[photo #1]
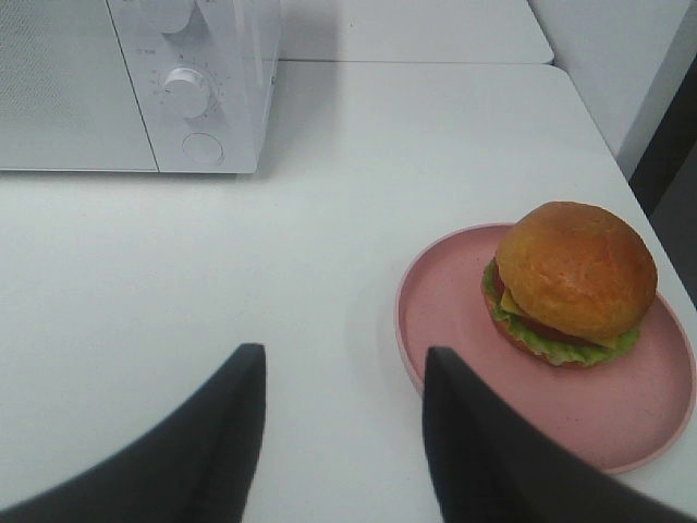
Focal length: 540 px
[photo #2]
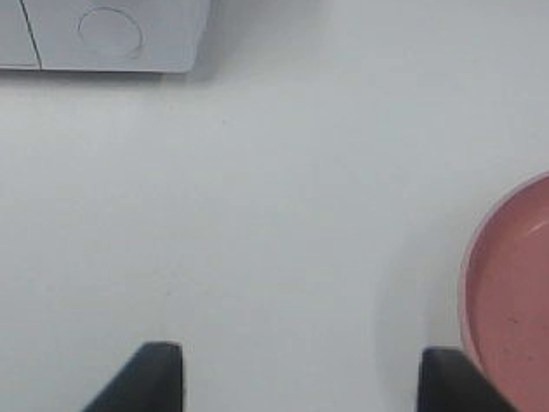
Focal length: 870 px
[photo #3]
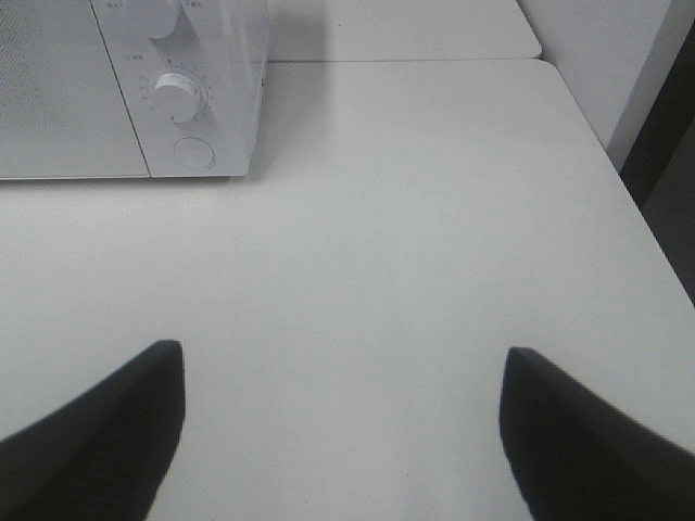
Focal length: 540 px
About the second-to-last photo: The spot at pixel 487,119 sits 50.5 centimetres from the camera.
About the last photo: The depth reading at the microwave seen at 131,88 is 44.4 centimetres.
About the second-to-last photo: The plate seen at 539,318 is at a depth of 41.3 centimetres.
